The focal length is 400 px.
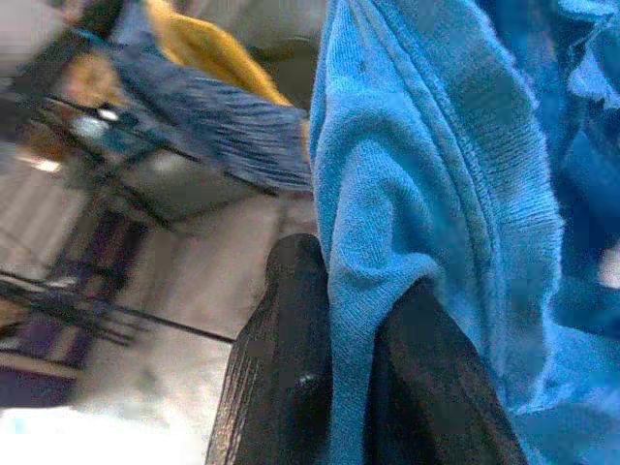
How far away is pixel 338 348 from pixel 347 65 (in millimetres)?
58

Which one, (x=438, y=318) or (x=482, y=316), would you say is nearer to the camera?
(x=438, y=318)

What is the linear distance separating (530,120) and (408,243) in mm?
33

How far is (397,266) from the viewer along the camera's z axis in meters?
0.070

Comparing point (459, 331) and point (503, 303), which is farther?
point (503, 303)

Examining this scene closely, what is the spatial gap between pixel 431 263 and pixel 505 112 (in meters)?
0.032

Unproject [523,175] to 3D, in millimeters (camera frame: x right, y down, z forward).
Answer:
(42, -11, 77)

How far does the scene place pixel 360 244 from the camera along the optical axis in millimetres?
68

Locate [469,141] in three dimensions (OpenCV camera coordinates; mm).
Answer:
(31, -18, 78)

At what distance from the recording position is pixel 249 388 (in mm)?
57

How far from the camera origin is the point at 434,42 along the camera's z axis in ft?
0.257

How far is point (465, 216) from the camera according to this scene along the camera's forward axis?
7.9cm

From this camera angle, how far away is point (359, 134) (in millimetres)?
75

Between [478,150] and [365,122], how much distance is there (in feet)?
0.077

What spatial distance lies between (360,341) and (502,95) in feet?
0.174

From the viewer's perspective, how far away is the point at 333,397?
0.063 m

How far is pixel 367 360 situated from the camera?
6.4cm

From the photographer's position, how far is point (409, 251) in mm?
76

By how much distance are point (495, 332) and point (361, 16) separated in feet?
0.248

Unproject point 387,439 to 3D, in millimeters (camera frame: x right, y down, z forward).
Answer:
(12, 32, 61)
